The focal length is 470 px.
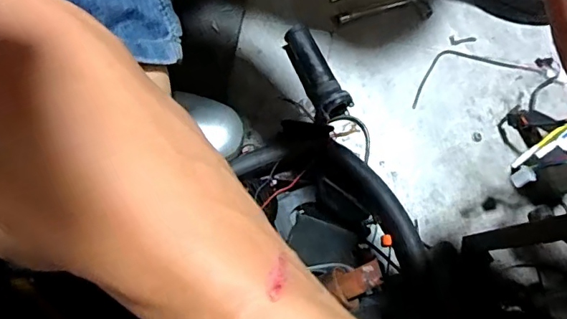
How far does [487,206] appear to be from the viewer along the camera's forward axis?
2.020 feet

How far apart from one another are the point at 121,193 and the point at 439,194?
0.52 metres

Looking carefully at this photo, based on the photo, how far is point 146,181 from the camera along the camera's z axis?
0.18 m

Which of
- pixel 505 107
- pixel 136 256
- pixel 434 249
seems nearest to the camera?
pixel 136 256

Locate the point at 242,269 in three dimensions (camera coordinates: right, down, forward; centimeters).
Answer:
(-1.5, 4.1, 17.3)

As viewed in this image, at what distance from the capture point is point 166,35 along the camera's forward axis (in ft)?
1.10

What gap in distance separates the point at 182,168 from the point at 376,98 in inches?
19.69

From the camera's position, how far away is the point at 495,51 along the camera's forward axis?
0.68 metres

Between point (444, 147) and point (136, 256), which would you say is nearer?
point (136, 256)

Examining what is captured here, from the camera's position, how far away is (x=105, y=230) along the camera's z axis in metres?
0.17

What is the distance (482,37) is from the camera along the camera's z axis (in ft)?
2.24

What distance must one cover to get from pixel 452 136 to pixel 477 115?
0.04 m

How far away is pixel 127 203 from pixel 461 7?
65.2 cm

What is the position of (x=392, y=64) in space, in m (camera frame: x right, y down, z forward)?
(0.152, -0.132, 0.668)

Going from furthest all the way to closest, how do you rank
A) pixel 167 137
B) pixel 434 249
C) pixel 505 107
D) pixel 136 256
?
pixel 505 107
pixel 434 249
pixel 167 137
pixel 136 256

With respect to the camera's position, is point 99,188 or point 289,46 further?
point 289,46

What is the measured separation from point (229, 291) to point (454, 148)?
1.765 ft

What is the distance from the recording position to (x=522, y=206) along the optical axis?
2.000 ft

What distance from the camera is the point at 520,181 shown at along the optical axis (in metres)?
0.54

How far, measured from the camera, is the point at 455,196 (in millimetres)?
619

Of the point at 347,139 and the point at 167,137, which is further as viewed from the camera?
the point at 347,139

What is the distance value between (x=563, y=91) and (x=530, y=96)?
4.5 cm

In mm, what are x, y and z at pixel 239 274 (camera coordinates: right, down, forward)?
(-17, 43, 171)
